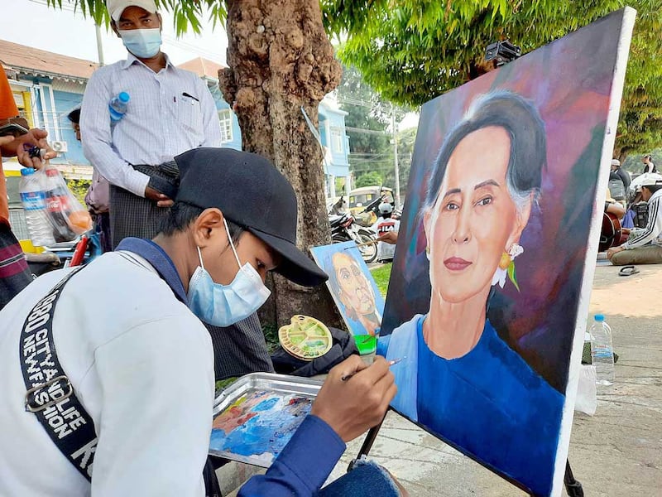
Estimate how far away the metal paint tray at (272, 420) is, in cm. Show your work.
Endpoints: (213, 408), (311, 408)
True span: about 29.8 cm
Span in pixels = 311 - 213 = 98 px
Focal length: about 460 px
Depth = focal length * true span / span in pixels = 460 * 29.8 / 98 = 139.9 cm
